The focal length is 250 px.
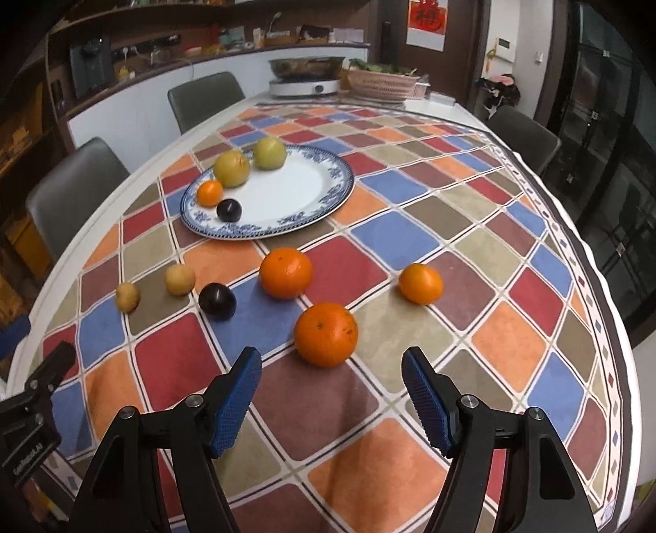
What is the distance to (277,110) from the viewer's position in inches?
21.89

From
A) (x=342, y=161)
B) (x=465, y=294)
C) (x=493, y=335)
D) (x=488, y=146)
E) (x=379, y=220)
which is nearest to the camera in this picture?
(x=493, y=335)

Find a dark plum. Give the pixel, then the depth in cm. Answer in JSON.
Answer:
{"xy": [217, 300], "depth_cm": 16.8}

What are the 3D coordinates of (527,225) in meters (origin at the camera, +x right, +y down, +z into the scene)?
(0.279, -0.081, 0.274)

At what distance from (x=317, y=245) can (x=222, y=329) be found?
11.3 cm

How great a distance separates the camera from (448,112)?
0.660 meters

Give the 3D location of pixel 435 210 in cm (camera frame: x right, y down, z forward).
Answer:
(12.2, -8.5, 27.3)

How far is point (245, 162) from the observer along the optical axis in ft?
0.894

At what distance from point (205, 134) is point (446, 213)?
539 millimetres

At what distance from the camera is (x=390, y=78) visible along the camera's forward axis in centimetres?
53.2

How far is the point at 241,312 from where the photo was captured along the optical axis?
187 mm

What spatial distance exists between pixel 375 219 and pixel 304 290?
0.121 metres

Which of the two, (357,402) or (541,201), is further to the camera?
(541,201)

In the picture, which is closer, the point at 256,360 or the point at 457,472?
the point at 457,472

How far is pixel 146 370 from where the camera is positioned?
0.150 metres

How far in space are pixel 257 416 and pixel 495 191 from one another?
0.423m

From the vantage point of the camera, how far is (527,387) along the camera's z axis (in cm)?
14.5

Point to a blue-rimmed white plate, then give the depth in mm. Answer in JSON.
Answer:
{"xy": [312, 185], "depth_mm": 291}

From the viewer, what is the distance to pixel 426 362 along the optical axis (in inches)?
3.83
